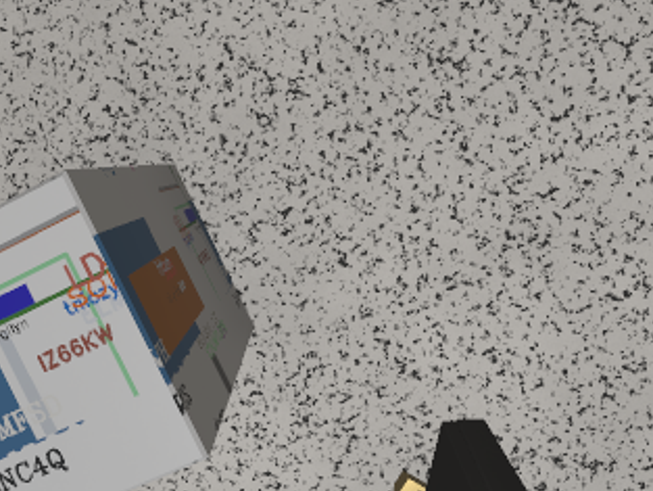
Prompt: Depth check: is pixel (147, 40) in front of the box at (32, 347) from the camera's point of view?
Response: no

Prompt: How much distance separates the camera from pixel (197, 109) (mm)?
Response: about 203 mm

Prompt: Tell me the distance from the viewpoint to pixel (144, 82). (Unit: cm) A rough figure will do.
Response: about 20 cm

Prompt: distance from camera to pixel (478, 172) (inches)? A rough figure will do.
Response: about 8 in

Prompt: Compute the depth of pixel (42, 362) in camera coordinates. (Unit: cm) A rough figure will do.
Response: about 11 cm

